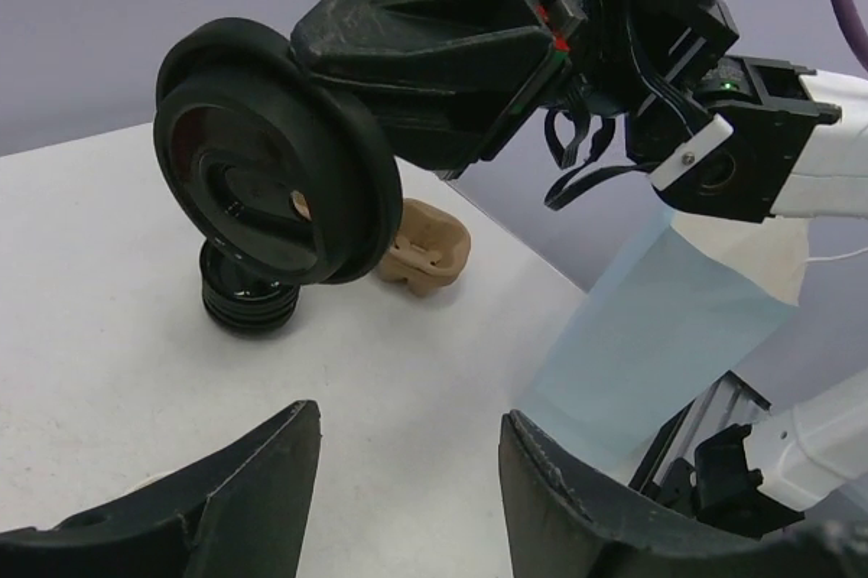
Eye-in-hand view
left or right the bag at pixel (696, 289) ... right
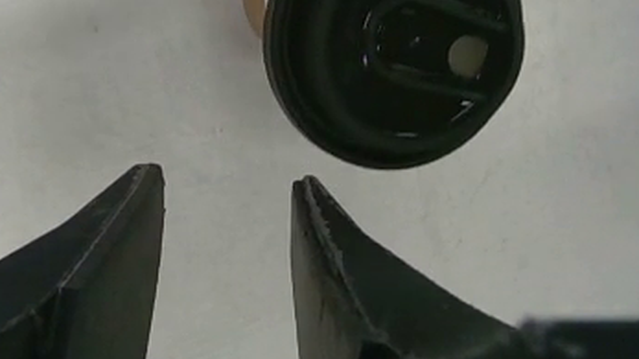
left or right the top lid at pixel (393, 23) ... right
